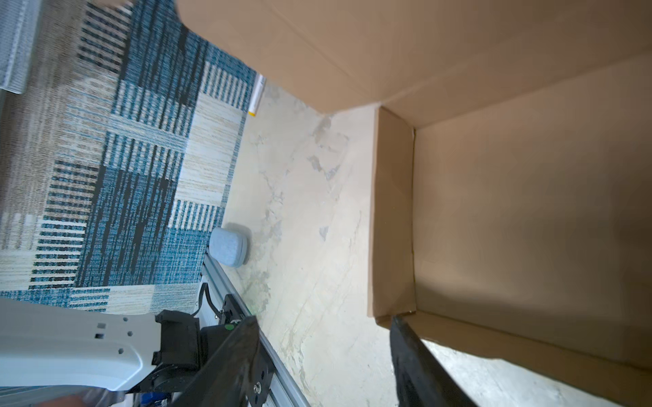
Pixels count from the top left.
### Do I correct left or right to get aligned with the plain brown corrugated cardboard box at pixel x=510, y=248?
Right.

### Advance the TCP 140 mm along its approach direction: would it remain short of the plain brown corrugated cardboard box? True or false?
False.

